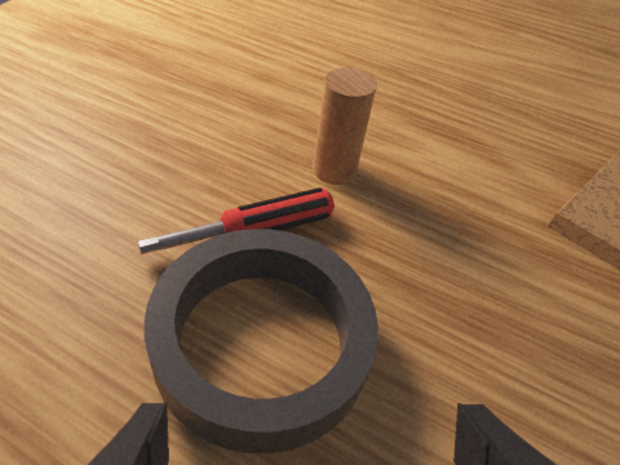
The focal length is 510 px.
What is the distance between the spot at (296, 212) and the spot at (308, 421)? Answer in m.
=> 0.12
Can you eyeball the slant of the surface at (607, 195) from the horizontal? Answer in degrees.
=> 0
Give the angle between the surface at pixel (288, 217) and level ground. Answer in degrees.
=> 66
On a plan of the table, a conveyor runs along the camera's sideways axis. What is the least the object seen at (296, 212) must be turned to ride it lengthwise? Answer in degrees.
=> 24
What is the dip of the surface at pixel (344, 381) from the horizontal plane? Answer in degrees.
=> 0
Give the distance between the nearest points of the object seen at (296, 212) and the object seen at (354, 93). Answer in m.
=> 0.02
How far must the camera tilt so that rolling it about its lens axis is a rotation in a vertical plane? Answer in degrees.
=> 48
